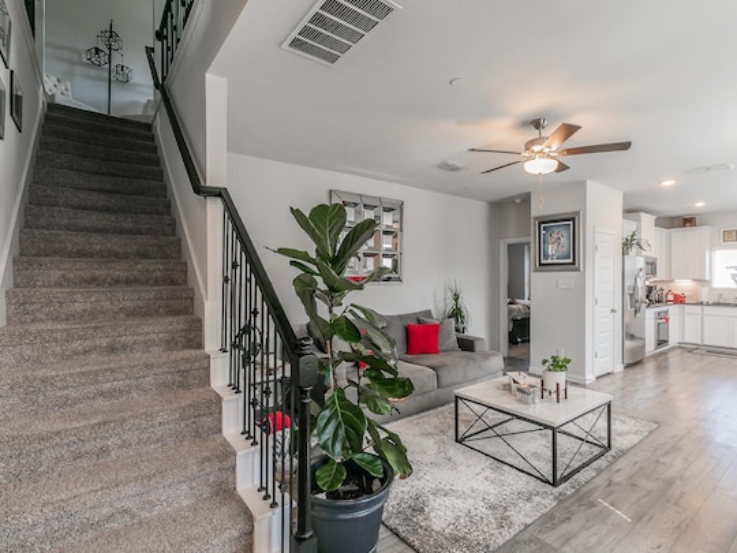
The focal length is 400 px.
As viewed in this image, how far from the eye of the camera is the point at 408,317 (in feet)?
17.1

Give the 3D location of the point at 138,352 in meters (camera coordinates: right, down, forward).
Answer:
(-1.36, 0.45, 2.47)

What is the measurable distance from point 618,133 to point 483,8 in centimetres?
226

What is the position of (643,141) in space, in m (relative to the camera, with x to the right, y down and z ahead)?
(2.60, -1.28, 3.61)

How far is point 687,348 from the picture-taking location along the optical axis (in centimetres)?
727

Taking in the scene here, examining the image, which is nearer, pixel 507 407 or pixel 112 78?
pixel 507 407

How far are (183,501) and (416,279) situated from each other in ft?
14.3

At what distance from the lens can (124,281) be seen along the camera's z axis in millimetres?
2867

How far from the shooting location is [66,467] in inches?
73.3

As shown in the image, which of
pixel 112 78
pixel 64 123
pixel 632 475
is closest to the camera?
pixel 632 475

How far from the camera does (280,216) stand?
461cm

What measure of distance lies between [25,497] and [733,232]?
10194mm

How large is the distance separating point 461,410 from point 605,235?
3.33m

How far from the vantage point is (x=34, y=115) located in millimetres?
3403

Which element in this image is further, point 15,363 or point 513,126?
point 513,126

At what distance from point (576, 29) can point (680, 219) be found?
26.7 ft

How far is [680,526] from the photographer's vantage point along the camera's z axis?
7.12ft

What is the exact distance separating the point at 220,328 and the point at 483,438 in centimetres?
233

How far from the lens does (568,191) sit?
529 centimetres

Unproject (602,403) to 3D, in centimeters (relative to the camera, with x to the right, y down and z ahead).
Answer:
(182, 98, 301)

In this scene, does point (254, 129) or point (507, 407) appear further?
point (254, 129)

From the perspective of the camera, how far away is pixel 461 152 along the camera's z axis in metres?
4.11

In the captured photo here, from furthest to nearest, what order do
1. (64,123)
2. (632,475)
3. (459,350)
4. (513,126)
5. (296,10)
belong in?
1. (459,350)
2. (64,123)
3. (513,126)
4. (632,475)
5. (296,10)
